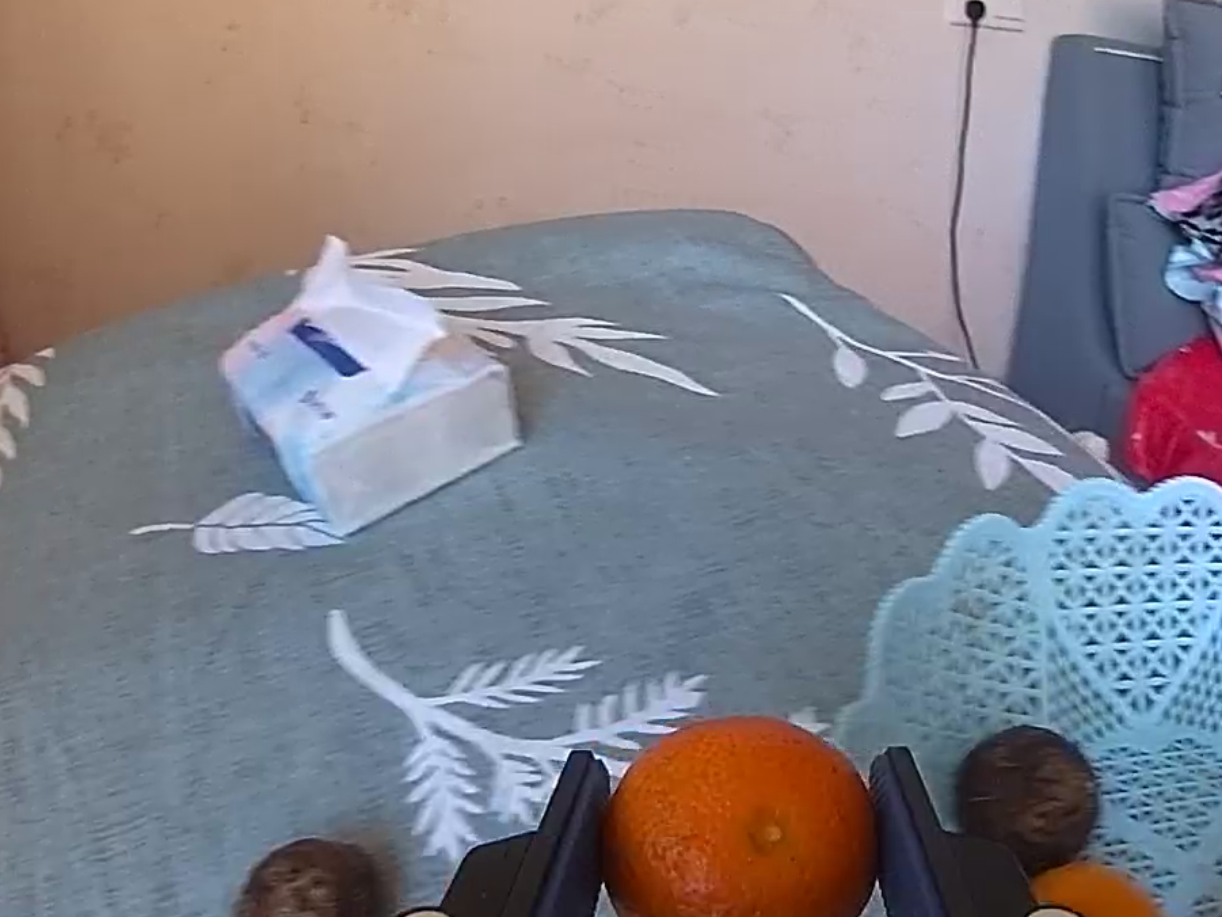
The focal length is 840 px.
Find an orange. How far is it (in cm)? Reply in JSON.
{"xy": [743, 824], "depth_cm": 10.4}
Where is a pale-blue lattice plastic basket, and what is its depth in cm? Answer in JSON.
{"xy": [1218, 658], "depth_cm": 24.1}
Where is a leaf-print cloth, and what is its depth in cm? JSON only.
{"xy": [42, 658], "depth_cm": 24.2}
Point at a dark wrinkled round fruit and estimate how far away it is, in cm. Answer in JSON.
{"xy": [1030, 792], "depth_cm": 19.5}
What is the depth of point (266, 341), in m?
0.34
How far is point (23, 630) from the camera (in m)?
0.25
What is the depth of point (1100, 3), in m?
1.22
